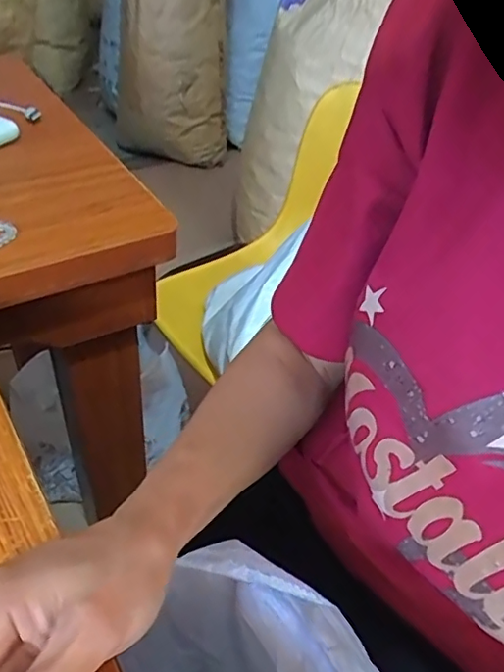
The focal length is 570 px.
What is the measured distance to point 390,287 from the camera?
0.274m

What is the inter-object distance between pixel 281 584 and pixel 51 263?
1.025ft

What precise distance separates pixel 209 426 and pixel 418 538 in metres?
0.120

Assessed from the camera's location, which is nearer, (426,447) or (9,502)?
(426,447)

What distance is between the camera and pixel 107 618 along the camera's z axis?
0.634 ft

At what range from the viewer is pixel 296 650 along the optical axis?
0.315 meters

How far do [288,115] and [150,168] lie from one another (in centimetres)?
61.4

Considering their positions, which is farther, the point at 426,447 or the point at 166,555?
the point at 426,447

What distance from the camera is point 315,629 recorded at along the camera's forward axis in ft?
1.007

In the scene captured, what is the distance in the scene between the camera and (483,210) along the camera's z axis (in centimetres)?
23.7

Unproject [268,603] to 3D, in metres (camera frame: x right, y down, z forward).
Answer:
(0.010, 0.158, 0.322)

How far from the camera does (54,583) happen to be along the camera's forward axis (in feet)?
0.635

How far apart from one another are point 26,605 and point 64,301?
1.147ft

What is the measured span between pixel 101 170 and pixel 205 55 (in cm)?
121.9

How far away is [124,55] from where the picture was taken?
5.472 feet

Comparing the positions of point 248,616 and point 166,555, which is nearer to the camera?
point 166,555

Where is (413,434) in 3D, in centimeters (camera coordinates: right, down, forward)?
(7.8, 4.8, 27.5)

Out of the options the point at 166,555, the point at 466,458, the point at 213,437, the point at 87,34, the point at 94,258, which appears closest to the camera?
the point at 166,555

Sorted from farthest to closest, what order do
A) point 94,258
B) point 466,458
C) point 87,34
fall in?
point 87,34 > point 94,258 > point 466,458

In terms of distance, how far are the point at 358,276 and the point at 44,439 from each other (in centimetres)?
66.2

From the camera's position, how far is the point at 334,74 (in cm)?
114.1

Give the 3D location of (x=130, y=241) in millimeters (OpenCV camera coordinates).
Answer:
(-105, -80, 494)

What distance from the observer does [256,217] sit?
51.88 inches
